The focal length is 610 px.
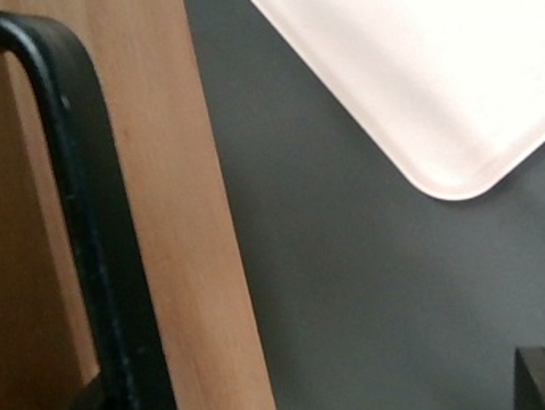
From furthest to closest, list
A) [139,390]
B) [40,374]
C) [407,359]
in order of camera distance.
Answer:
[407,359] > [40,374] > [139,390]

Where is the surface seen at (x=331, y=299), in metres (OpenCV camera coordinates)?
(0.040, 0.062, 0.408)

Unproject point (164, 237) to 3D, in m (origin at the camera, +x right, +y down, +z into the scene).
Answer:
(-0.035, 0.010, 0.213)

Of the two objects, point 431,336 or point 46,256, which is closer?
point 46,256

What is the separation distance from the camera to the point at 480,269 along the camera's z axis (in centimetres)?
36.1

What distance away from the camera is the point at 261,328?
43.6 cm

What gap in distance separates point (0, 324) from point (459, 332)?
0.290m

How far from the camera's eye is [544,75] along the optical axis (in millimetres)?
321

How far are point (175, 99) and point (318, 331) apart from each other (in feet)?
0.743

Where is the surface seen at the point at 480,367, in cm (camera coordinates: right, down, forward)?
(12.9, 10.1, 37.4)

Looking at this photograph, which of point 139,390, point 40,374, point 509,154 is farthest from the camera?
point 509,154

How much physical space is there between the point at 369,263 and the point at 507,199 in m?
0.097

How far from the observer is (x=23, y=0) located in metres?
0.175

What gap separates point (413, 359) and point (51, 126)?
1.046 ft

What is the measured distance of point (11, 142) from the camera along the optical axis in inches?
6.35

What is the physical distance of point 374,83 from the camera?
36.3cm

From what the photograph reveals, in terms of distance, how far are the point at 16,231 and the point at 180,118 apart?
0.094 m

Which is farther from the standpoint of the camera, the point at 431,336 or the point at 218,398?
the point at 431,336

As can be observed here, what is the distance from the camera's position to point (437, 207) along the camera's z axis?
14.35 inches

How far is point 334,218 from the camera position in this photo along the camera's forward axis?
1.297 ft

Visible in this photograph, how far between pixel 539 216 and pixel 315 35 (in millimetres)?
174

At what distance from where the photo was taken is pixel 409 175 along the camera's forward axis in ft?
1.186

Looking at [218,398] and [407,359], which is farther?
[407,359]
